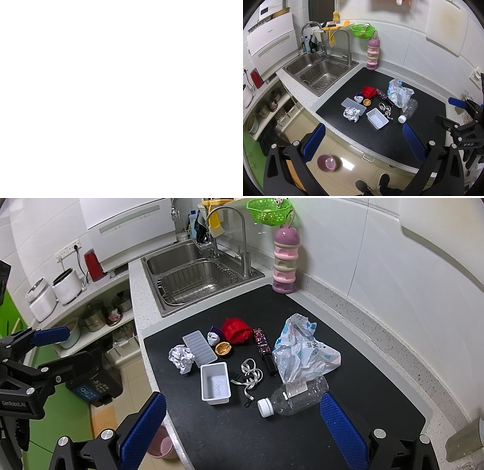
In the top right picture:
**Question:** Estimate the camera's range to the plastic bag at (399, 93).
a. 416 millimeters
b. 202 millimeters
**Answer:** a

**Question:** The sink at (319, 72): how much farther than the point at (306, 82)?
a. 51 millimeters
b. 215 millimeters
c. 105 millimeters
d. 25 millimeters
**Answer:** b

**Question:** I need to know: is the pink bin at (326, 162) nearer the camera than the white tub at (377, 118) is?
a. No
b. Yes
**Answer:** a

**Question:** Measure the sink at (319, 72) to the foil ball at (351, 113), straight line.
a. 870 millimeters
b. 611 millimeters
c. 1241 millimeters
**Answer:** b

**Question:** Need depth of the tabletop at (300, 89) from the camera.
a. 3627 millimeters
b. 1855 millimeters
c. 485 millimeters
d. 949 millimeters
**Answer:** c

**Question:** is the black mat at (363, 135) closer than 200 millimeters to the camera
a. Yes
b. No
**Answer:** b

